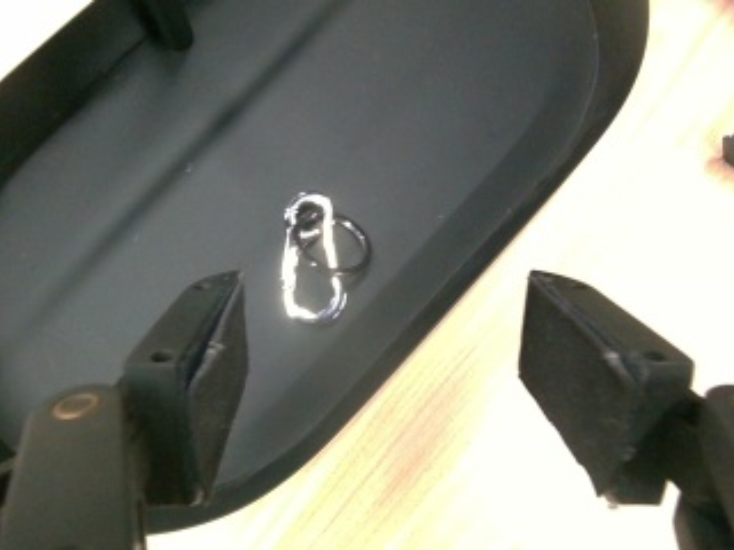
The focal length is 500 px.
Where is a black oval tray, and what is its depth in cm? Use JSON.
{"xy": [106, 186], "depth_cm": 18.5}
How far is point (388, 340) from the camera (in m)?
0.19
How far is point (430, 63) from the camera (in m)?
0.20
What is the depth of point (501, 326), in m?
0.19
